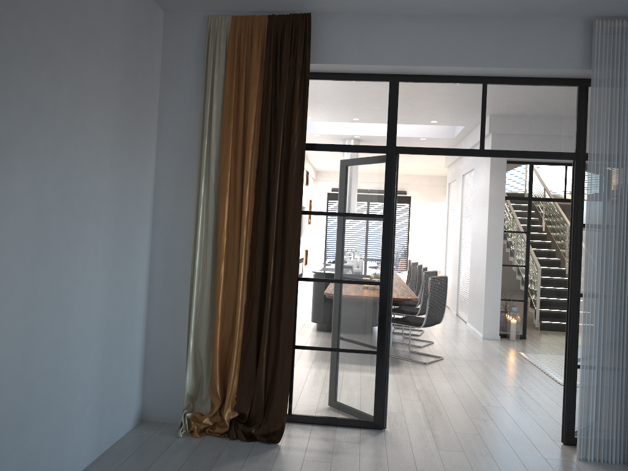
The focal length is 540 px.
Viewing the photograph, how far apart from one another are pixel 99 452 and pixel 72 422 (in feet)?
1.50

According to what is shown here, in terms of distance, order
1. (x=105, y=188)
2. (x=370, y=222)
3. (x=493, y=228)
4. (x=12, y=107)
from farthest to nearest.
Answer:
(x=493, y=228)
(x=370, y=222)
(x=105, y=188)
(x=12, y=107)

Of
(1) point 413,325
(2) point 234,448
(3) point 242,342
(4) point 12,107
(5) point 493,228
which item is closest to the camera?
(4) point 12,107

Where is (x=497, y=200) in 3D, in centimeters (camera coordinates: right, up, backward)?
(275, 31, -814)

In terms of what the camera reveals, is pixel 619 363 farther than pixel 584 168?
No

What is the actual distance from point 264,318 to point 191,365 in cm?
64

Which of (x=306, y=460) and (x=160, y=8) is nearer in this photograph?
(x=306, y=460)

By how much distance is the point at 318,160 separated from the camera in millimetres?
4204

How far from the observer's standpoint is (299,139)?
387cm

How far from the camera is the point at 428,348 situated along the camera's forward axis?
7.24 metres

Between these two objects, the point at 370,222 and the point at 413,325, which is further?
the point at 413,325

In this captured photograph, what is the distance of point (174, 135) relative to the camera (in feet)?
13.4

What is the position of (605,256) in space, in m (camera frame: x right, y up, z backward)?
(2.02, -0.24, -3.76)

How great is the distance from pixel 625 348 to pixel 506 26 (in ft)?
7.82

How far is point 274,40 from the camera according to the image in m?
3.97

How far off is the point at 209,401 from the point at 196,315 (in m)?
0.63

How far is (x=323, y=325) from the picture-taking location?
164 inches

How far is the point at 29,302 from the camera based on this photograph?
2.61 metres

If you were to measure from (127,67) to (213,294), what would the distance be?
166 centimetres

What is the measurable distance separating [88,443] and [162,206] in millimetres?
1672

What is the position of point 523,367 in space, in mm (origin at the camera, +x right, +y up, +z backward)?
(2457, -1717, -6378)

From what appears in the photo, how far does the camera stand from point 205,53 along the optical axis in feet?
13.2

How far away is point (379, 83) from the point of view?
4175 mm
